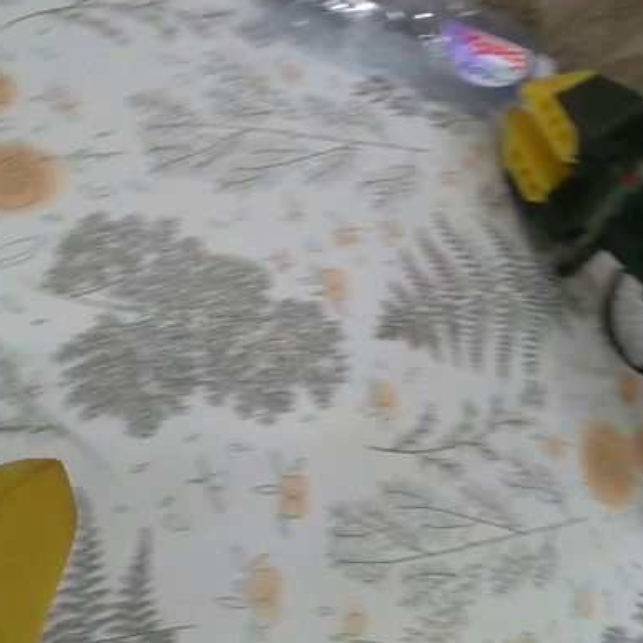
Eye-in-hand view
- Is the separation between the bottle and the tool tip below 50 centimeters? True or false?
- True.
